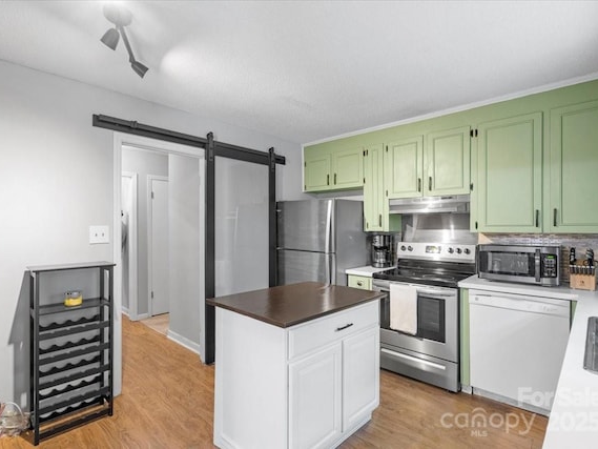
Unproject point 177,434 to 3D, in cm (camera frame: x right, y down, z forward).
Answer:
(-77, 132, 216)

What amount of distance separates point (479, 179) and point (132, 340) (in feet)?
12.7

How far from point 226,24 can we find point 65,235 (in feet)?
5.85

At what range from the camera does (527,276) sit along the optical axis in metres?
2.58

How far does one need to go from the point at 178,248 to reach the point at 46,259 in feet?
5.57

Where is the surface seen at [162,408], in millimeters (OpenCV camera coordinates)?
(-984, 1322, 2467)

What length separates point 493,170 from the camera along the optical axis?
281cm

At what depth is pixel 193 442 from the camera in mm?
2090

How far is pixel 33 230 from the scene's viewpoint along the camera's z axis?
2.24m

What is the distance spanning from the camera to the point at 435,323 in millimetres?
2865

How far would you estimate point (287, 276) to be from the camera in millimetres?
3799

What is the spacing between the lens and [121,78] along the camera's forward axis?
2389 millimetres

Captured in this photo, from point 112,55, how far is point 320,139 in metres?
2.45

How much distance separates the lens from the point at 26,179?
87.2 inches

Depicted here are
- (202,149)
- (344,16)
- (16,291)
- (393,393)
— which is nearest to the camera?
(344,16)

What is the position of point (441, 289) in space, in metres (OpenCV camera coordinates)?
(1.14, 0.52, 2.81)

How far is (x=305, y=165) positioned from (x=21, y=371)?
326cm

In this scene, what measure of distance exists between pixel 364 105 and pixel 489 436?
254cm

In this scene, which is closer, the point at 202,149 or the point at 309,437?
the point at 309,437

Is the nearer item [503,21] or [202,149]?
[503,21]

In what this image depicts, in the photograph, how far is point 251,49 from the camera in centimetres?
202

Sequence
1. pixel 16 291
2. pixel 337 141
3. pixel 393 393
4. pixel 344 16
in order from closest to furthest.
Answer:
pixel 344 16 < pixel 16 291 < pixel 393 393 < pixel 337 141

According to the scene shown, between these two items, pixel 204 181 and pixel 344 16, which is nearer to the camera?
pixel 344 16
